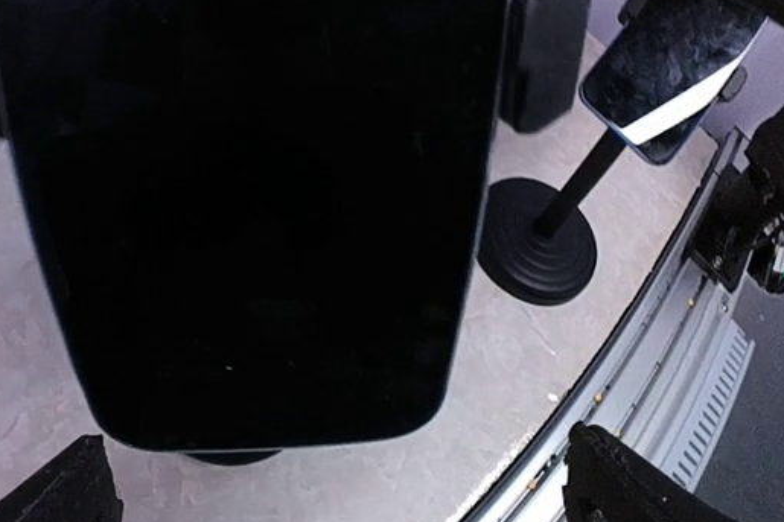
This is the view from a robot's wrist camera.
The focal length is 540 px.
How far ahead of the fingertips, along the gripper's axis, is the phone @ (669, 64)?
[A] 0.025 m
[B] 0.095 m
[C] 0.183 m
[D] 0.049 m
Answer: C
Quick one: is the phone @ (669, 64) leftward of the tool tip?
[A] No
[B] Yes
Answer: A
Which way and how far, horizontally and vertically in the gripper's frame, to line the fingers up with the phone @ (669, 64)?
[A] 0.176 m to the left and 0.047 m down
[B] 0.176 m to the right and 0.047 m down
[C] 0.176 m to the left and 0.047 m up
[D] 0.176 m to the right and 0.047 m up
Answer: D
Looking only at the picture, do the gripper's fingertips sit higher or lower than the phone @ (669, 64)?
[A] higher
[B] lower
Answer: B
